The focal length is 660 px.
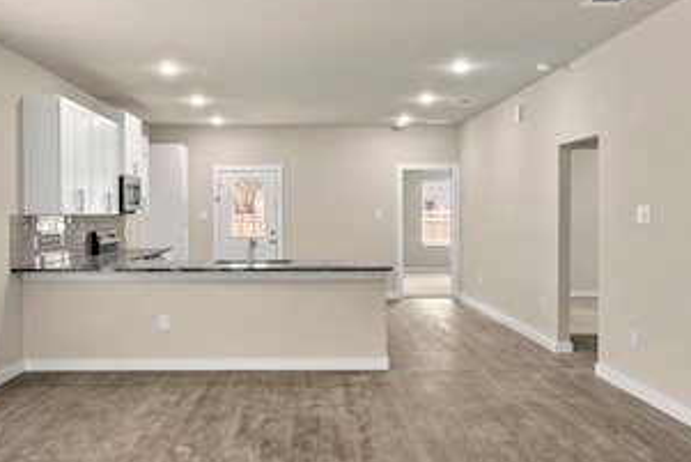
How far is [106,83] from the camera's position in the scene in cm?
642

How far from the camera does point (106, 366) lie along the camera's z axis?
542 cm

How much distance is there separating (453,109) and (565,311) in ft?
10.3

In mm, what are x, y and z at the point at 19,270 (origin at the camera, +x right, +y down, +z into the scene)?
(-2673, 317, 5210)

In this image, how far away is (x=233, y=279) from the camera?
5485 mm

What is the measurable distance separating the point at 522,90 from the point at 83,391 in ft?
17.0

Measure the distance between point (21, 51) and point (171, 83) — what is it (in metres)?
1.61

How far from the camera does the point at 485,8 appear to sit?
423 centimetres

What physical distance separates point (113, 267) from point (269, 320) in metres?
1.41

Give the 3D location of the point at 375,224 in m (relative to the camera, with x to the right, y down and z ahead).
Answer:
(0.41, -0.11, 9.76)

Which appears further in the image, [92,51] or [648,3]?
[92,51]

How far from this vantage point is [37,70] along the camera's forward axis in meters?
5.48

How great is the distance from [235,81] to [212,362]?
8.82 feet

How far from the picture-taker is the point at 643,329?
15.6 feet

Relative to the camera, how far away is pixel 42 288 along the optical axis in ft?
17.6

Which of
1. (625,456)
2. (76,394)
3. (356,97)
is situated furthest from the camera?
(356,97)

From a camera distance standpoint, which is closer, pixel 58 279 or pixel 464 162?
pixel 58 279

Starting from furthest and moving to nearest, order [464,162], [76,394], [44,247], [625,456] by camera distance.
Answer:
[464,162] → [44,247] → [76,394] → [625,456]

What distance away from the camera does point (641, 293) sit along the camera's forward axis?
15.7 feet

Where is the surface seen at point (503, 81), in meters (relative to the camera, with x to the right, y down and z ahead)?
(1.55, -1.49, 6.65)

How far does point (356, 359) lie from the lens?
5.52 meters

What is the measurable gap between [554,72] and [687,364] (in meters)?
3.03

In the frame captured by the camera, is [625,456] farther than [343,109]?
No
